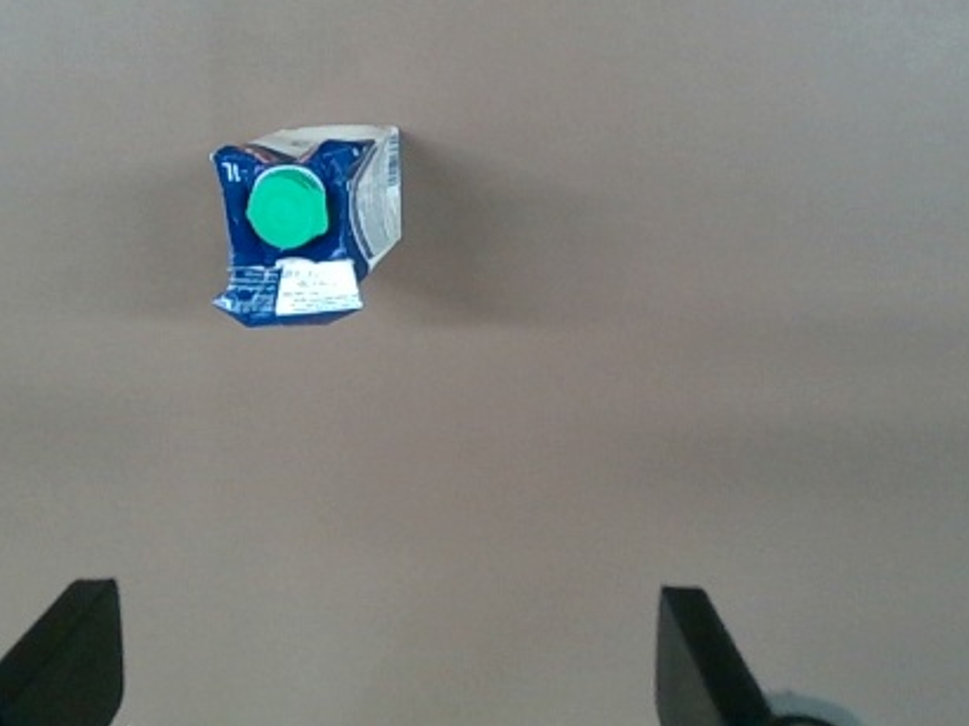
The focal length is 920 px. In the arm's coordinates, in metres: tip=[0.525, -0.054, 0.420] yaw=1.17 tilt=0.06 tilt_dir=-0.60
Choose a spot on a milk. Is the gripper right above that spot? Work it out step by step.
Milk: pixel (302, 225)
Going straight down, the gripper lands at: (443, 254)
Gap right in the image: about -0.052 m
Gap up in the image: about 0.043 m
Image right, in the arm's axes = (cos(yaw), sin(yaw)) = (cos(1.17), sin(1.17)) = (0.390, 0.921)
Image up, in the arm's axes = (-sin(yaw), cos(yaw)) = (-0.921, 0.390)
Move = gap right * image right + gap up * image up = -0.052 * (0.390, 0.921) + 0.043 * (-0.921, 0.390) = (-0.060, -0.031) m
Target = tip + move = (0.525, -0.054) + (-0.060, -0.031) = (0.465, -0.085) m
Distance to move = sqrt((-0.060)^2 + (-0.031)^2) = 0.068 m
Lined up (within 0.02 m)? 0.068 >= 0.02, so no
